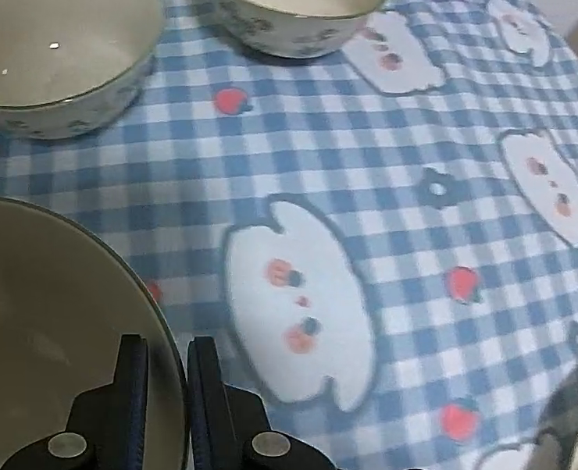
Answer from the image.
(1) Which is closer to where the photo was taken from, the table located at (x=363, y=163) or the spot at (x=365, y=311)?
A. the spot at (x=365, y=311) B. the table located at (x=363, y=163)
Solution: A.
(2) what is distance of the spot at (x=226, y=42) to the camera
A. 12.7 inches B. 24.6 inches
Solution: A.
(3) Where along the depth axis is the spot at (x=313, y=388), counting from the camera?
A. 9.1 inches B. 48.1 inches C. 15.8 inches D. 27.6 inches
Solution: A.
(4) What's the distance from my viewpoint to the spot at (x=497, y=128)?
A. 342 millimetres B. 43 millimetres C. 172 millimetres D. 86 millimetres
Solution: A.
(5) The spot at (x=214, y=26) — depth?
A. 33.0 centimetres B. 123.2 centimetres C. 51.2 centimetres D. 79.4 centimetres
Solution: A.
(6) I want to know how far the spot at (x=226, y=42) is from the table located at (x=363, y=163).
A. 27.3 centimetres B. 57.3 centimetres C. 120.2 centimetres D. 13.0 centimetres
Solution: D.
